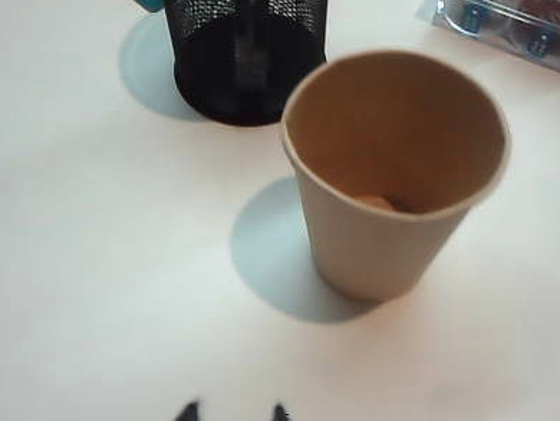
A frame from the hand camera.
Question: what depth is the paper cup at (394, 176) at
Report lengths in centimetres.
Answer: Depth: 29.2cm.

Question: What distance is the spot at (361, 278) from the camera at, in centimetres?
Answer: It's 26.1cm away.

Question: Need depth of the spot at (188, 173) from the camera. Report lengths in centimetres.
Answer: Its depth is about 32.2cm.

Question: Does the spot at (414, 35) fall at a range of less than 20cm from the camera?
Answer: no

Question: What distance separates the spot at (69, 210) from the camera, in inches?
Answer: The spot at (69, 210) sits about 12.3in away.

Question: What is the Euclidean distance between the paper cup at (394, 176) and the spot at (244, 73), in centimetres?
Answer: roughly 8.6cm

